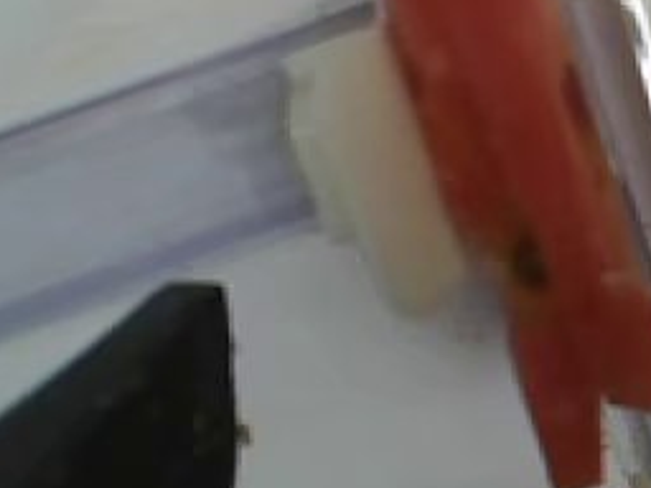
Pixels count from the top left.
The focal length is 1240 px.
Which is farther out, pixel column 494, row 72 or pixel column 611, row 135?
Pixel column 611, row 135.
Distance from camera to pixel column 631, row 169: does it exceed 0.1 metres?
Yes.
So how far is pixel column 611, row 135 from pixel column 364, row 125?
~0.064 metres.
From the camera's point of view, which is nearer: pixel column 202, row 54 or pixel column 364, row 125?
Pixel column 364, row 125.
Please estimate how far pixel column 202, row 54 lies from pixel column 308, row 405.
~0.068 metres.
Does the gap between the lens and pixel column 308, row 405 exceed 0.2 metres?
Yes.
